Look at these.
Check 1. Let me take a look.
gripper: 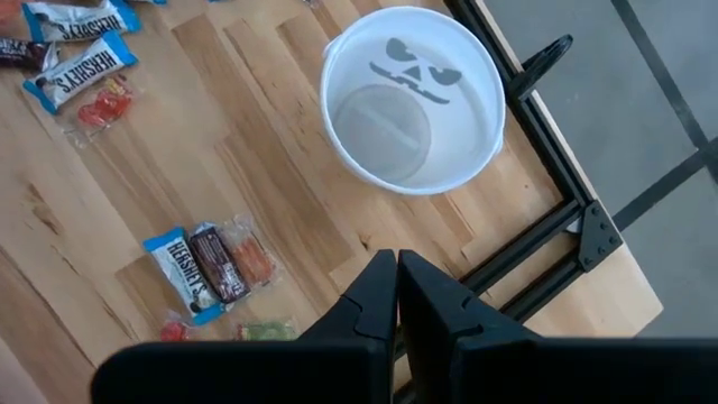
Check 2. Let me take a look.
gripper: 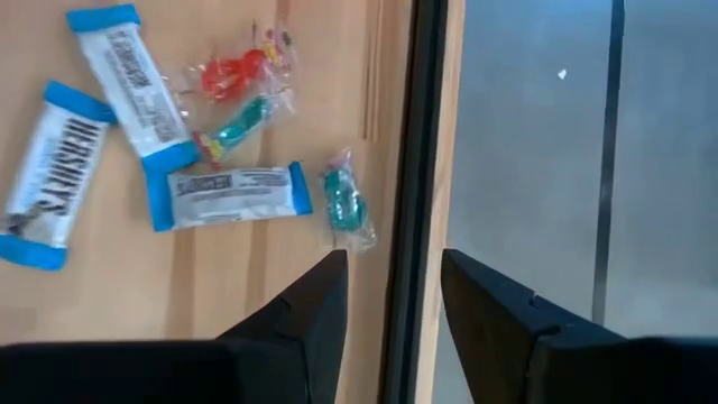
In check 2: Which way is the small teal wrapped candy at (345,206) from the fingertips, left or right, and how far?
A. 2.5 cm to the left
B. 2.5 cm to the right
A
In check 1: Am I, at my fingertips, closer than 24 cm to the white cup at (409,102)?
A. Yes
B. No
B
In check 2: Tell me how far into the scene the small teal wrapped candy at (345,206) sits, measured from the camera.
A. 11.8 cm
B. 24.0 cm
B
